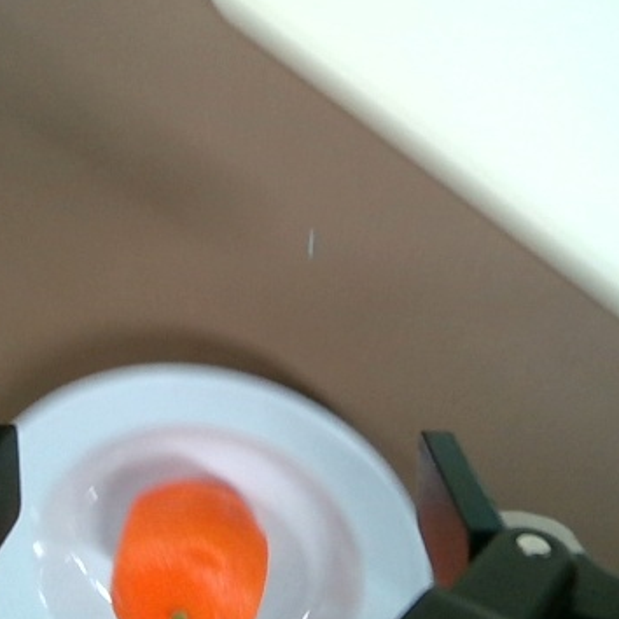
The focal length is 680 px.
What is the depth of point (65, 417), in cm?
30.6
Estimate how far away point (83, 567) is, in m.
0.340
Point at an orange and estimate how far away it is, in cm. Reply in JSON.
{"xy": [189, 551], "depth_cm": 28.5}
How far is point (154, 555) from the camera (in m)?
0.285
